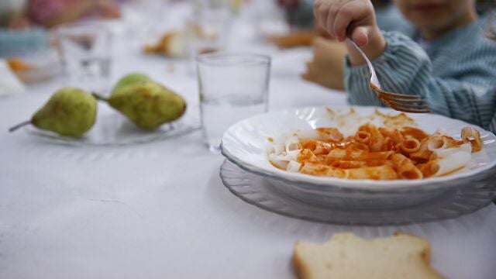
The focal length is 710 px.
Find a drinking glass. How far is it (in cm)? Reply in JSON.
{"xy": [230, 91], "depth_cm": 73.0}
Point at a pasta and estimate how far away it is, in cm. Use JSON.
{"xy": [375, 153], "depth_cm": 59.0}
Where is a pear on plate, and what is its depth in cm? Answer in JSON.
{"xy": [147, 104], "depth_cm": 74.3}
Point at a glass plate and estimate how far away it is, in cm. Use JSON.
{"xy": [120, 131], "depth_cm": 76.8}
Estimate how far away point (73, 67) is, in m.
1.011
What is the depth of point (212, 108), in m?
0.725
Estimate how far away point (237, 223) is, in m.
0.556
